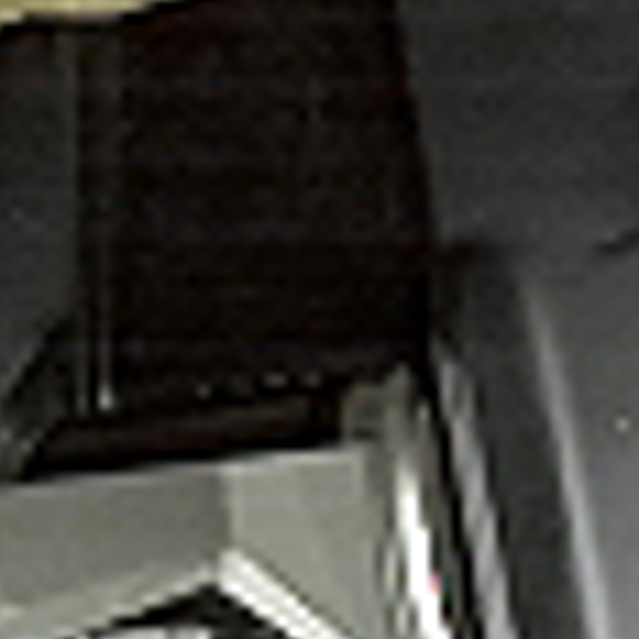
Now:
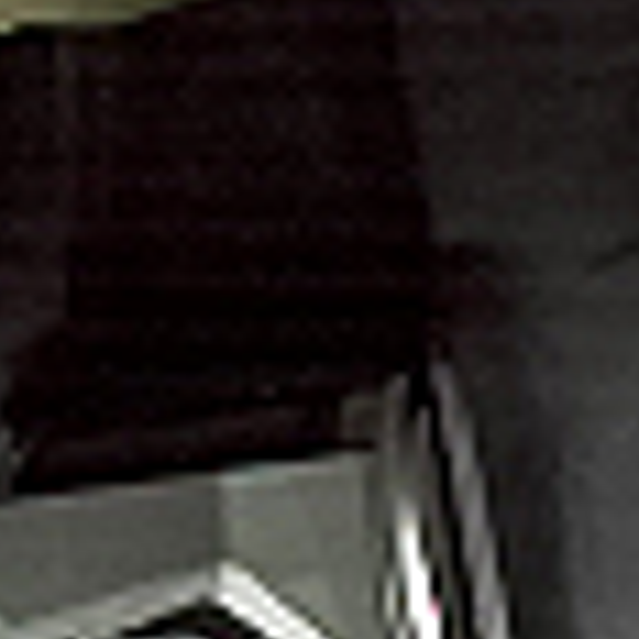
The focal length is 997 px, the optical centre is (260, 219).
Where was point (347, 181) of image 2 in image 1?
[350, 175]
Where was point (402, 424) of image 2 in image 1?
[404, 415]
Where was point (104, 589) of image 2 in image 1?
[106, 577]
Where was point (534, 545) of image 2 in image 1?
[535, 536]
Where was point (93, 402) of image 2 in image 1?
[100, 394]
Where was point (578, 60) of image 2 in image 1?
[580, 53]
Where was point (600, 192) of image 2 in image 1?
[601, 185]
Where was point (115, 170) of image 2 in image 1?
[121, 164]
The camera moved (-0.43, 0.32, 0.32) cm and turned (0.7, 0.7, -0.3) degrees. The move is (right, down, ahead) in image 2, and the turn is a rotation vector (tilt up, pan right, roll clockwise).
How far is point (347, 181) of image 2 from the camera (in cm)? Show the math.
Same point in image 1: (350, 175)
Lens distortion: small
Without the rotation = (350, 175) rotated by (-0.7, -0.7, 0.3) degrees = (338, 188)
Disparity in x = 338 - 347 = -9 px, too small to triangulate
Depth ≈ 47.0 cm
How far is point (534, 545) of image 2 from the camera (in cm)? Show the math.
Same point in image 1: (535, 536)
Lens distortion: small
Without the rotation = (535, 536) rotated by (-0.7, -0.7, 0.3) degrees = (521, 550)
Disparity in x = 521 - 534 = -13 px
Pixels from centre = 521 - 260 = 261 px
Depth = (focal length · move right - pixels from centre · move ahead) / disparity = (997 · (-0.43) - 261 · 0.32) / (-13) = (-428.71 - 83.52) / (-13) = -512.23 / (-13) = 39.4 cm
